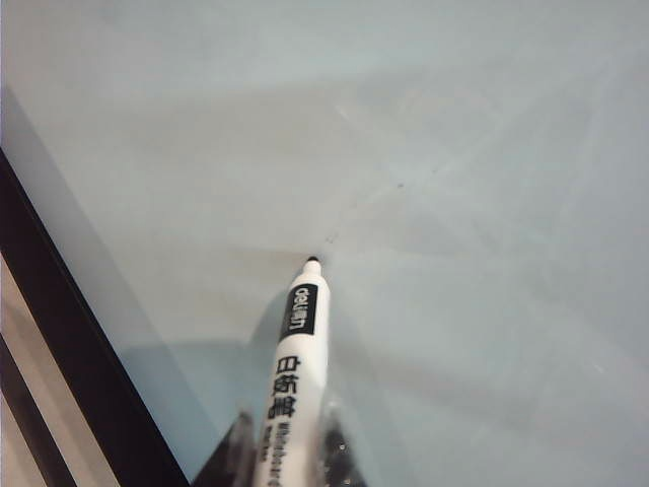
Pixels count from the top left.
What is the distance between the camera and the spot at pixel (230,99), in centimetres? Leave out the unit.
21.6
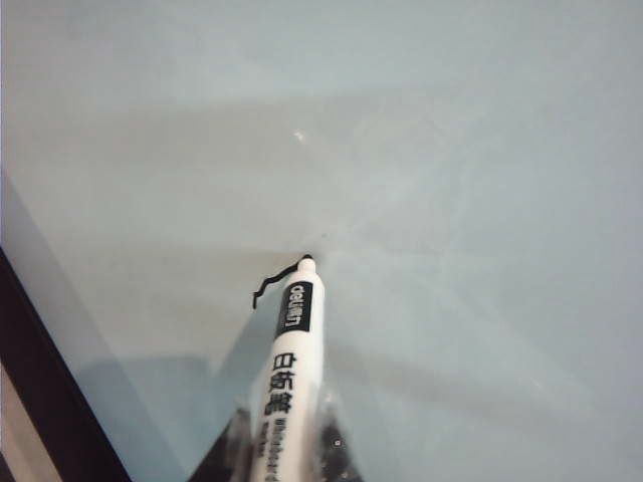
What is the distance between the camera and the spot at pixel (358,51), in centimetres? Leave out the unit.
19.5
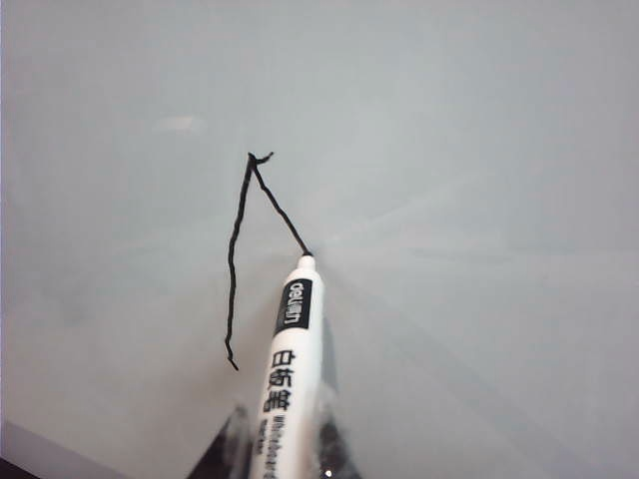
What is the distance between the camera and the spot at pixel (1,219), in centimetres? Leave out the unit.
27.3
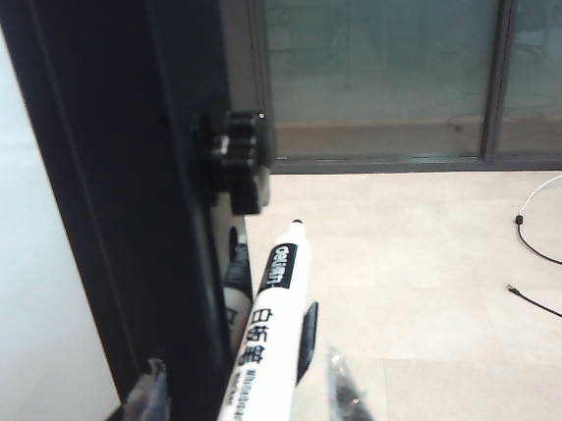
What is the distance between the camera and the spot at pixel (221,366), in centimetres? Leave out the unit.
10.5
